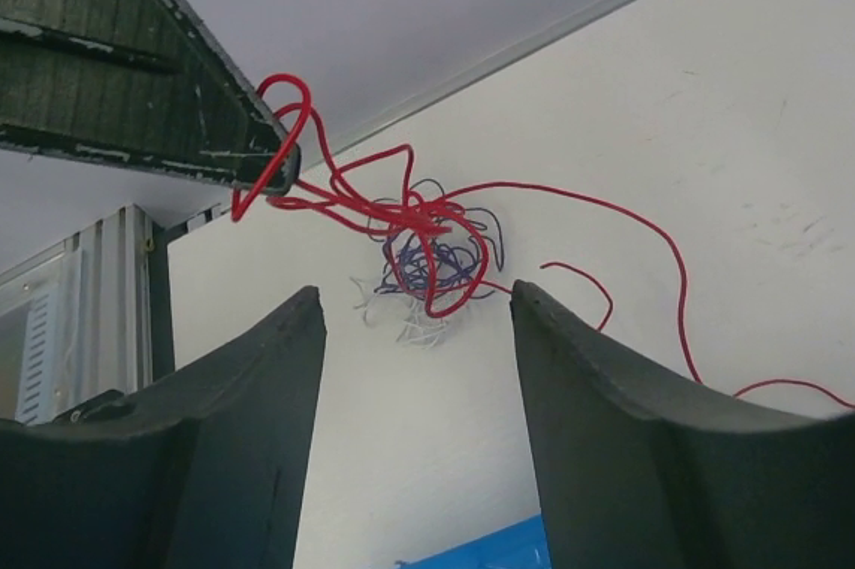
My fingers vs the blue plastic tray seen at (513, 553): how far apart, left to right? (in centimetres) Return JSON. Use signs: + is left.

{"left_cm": -3.9}

